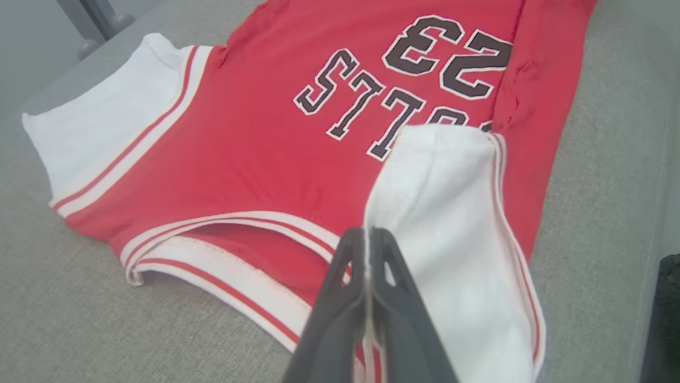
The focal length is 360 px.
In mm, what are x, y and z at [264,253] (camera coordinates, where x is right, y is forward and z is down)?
(-39, 195, 33)

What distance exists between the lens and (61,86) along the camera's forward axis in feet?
1.061

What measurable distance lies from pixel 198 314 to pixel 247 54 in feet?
0.631

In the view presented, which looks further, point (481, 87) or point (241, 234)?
point (481, 87)

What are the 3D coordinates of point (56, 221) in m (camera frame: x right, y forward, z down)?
(-0.170, 0.229, 0.018)

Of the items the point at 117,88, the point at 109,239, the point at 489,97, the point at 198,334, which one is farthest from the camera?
the point at 117,88

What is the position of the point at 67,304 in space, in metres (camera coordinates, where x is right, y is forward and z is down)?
(-0.142, 0.196, 0.059)

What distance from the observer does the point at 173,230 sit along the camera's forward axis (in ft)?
0.640

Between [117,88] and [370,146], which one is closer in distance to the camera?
[370,146]

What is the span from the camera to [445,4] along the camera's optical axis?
1.004ft

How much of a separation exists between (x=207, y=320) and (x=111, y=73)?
0.241 meters

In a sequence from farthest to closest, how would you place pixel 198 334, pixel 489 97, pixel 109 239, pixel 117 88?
pixel 117 88
pixel 489 97
pixel 109 239
pixel 198 334

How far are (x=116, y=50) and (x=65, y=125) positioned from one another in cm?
10.1

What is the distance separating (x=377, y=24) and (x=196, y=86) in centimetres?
14.7

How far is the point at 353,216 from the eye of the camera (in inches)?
8.05

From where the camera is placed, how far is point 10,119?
0.305m

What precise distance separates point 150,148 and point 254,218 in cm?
9.1

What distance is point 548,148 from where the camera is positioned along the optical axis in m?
0.230

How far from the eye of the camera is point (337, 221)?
0.203 m

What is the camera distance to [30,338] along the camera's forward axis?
0.619ft

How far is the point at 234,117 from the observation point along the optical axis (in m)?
0.251

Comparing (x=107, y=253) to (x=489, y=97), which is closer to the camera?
(x=107, y=253)

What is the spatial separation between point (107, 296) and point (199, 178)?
0.079m
